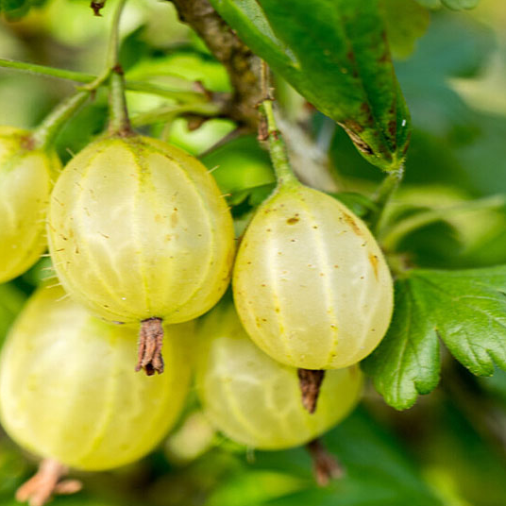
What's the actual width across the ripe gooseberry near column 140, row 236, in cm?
1.8 cm.

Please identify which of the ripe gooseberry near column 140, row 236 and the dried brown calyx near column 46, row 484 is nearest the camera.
The ripe gooseberry.

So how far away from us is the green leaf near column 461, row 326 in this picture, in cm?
11.7 cm.

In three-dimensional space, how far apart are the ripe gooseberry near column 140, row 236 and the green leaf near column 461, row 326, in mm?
35 mm.

